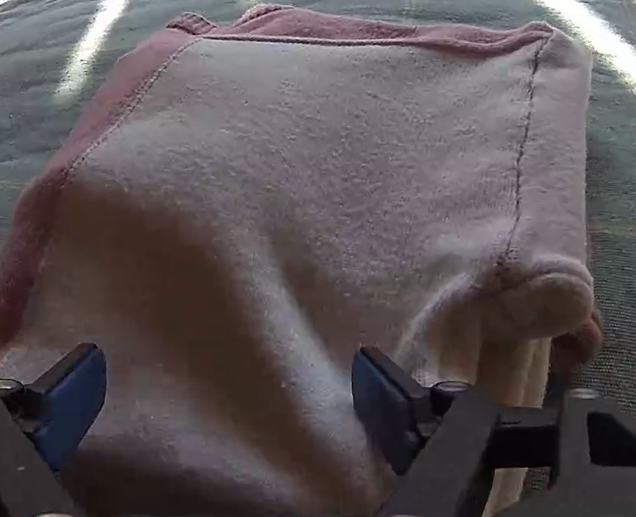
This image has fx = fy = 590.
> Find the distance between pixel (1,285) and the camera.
0.205 meters.
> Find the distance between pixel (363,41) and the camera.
0.276 meters.
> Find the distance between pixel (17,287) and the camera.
0.201 meters.
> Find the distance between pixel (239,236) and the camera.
0.194 meters.
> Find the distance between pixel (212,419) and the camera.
0.170 meters.
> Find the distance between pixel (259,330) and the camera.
0.177 meters.
